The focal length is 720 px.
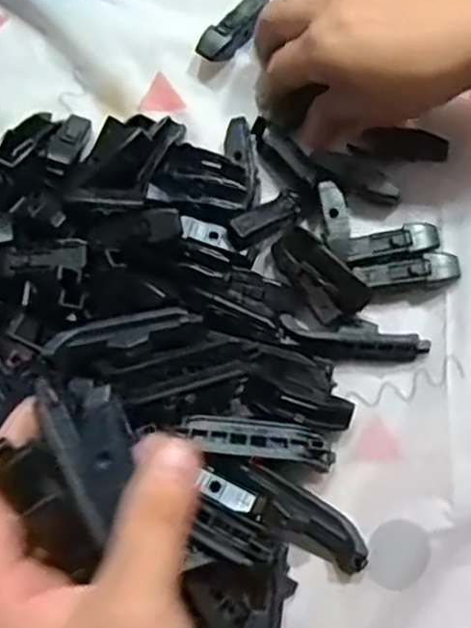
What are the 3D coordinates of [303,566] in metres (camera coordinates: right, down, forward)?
(0.034, 0.121, 0.351)

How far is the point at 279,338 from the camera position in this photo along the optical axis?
1.174 feet

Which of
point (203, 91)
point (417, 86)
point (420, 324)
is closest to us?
point (417, 86)

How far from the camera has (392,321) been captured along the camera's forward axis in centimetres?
36.3

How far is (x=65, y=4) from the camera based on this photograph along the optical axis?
425mm

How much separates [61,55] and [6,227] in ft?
0.391

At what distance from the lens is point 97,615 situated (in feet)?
0.714

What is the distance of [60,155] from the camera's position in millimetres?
381

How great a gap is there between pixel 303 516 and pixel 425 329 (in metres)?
0.108

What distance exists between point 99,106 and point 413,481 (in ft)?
0.894

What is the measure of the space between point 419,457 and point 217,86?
0.758ft

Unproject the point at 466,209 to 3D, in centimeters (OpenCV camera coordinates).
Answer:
(12.0, -5.4, 35.8)

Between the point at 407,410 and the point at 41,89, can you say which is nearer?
the point at 407,410

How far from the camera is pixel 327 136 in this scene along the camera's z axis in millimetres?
378

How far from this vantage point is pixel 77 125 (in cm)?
41.4

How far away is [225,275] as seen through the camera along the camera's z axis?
36.5cm

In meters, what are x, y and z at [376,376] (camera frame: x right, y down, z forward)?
(0.072, 0.031, 0.361)

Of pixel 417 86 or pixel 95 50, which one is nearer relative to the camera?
pixel 417 86

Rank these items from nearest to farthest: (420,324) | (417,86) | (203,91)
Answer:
(417,86) → (420,324) → (203,91)

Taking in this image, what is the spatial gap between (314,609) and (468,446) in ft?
0.345

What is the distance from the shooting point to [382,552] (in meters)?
0.334

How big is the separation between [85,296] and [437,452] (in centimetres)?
18.6

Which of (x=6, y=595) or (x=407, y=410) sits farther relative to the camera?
(x=407, y=410)
